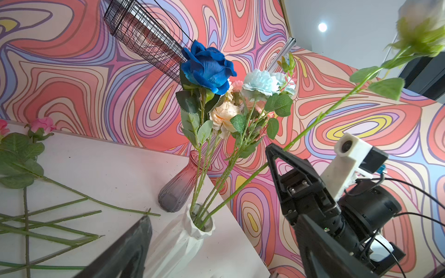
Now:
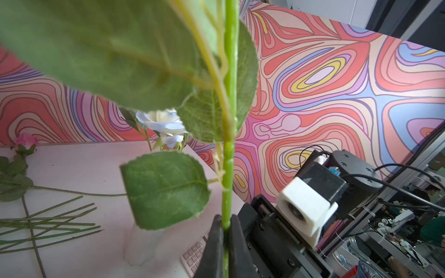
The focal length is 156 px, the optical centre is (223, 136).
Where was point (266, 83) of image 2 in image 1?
[299, 123]
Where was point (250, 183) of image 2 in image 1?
[264, 228]
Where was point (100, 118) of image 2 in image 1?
[128, 120]
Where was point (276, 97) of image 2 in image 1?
[308, 140]
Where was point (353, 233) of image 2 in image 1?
out of view
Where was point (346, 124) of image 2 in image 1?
[389, 187]
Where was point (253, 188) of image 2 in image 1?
[266, 237]
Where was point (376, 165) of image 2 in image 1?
[428, 247]
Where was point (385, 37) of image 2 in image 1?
[440, 105]
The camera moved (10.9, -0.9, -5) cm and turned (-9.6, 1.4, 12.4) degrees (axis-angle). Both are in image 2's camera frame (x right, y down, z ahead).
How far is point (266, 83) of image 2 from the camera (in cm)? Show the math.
Match in image 1: (299, 123)
Lens distortion: small
Corrected for the turn = (299, 123) rotated by (9.6, -1.4, -12.4) degrees = (290, 80)
Shift in x = 290 - 266 = 24 px
Pixels from centre = 290 - 223 = 67 px
Depth = (focal length * move right - pixels from centre * move ahead) / shift = (156 * 10.9 - 67 * (-5)) / 24 = (1700.4 - (-335)) / 24 = 2035.4 / 24 = 84.8 cm
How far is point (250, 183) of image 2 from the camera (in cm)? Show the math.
Match in image 1: (264, 228)
Lens distortion: small, but non-square pixels can throw off triangulation
Depth by eye ~ 93.1 cm
